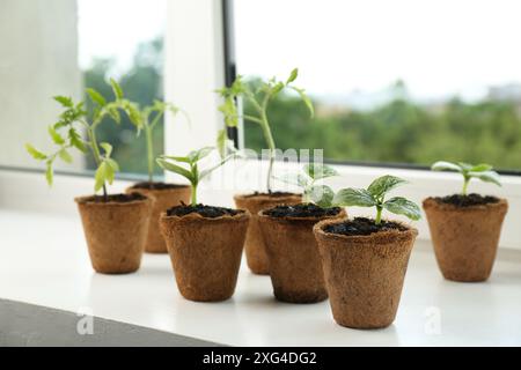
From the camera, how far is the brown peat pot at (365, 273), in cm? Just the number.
99.4

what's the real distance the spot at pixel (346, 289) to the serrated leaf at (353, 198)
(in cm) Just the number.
7.6

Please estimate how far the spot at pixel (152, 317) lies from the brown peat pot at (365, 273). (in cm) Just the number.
18.8

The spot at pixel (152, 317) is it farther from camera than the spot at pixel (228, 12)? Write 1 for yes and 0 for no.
0

